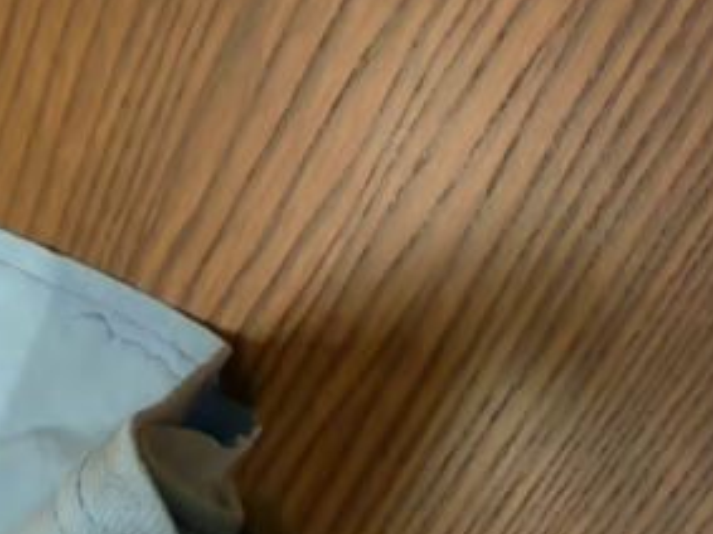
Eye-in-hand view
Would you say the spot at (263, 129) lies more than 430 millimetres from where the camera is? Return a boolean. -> false
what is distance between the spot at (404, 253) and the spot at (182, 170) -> approximately 62 millimetres
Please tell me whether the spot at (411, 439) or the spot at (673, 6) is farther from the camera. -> the spot at (411, 439)
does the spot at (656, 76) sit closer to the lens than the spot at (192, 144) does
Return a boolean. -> true
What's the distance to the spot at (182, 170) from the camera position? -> approximately 210 millimetres
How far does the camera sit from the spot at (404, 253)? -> approximately 195 millimetres
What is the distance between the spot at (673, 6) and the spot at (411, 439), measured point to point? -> approximately 109 millimetres
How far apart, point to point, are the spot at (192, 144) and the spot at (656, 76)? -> approximately 108 millimetres
